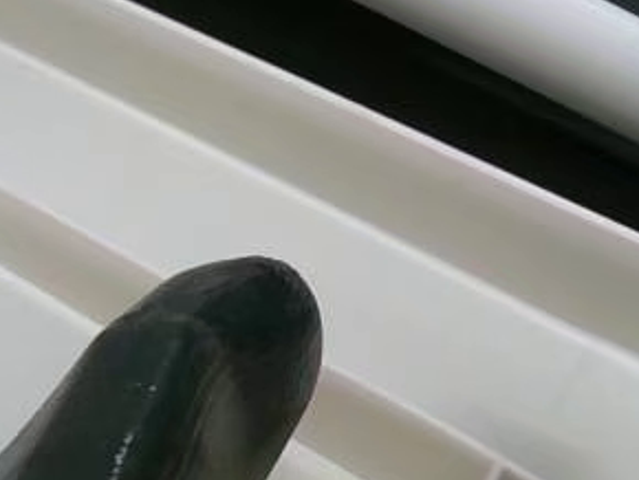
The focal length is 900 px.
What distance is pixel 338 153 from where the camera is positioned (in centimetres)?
17.9

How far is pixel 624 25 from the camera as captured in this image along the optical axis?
0.738 ft

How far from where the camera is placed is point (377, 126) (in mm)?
175

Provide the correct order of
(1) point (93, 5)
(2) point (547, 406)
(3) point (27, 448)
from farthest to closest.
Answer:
(1) point (93, 5) > (2) point (547, 406) > (3) point (27, 448)

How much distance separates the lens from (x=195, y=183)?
184 mm

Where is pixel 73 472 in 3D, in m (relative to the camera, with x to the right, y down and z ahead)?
(-0.016, 0.016, 0.063)

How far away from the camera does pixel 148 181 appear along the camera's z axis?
184 mm

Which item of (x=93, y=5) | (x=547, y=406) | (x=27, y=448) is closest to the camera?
(x=27, y=448)

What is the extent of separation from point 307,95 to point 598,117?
0.09 m

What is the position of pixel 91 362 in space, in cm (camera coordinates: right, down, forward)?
(-1.8, 1.0, 7.5)

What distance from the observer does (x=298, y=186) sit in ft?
0.60

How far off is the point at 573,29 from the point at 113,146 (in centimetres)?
11.8

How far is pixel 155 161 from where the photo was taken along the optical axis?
7.42 inches

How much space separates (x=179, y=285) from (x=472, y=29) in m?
0.17

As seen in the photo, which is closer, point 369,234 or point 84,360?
point 84,360

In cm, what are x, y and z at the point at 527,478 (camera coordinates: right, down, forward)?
(3.0, 3.4, 12.7)

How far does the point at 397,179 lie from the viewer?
0.17 metres

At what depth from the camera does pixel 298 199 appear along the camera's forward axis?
182 mm

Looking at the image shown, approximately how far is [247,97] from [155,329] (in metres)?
0.12

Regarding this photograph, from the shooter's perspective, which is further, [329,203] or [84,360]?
[329,203]

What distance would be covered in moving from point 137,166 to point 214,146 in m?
0.02
